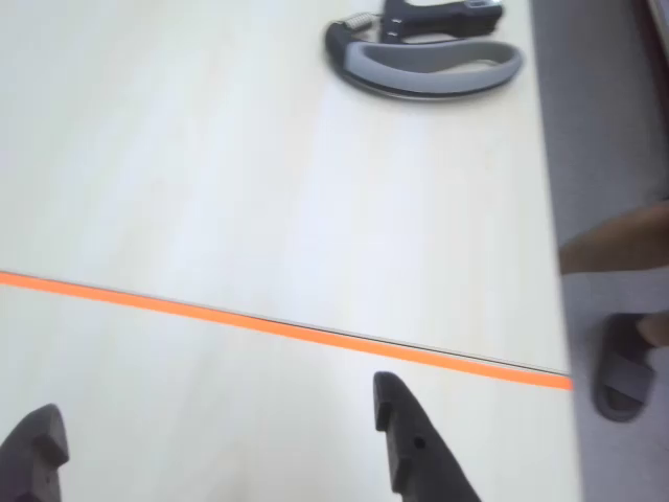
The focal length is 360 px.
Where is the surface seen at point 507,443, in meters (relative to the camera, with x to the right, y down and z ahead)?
(0.119, 0.100, 0.214)

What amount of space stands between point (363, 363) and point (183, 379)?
0.384ft

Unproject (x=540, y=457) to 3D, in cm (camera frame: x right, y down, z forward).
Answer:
(13.6, 10.6, 21.0)

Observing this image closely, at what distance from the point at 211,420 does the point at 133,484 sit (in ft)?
0.166

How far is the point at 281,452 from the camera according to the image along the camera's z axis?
8.36 inches

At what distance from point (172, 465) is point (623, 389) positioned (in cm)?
94.3

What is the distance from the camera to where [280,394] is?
0.230 m

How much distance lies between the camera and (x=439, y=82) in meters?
0.313

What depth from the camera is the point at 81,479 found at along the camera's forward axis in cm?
20.1

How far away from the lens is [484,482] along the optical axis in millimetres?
203

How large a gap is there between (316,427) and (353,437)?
0.023 meters

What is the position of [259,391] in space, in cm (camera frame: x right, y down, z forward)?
(-2.9, 7.4, 23.1)

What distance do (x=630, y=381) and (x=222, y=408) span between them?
934 millimetres

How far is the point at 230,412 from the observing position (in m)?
0.223

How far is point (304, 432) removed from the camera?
0.218m

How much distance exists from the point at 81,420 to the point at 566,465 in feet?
0.933

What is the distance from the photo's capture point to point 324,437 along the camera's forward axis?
0.216 metres

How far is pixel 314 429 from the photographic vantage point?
0.219m
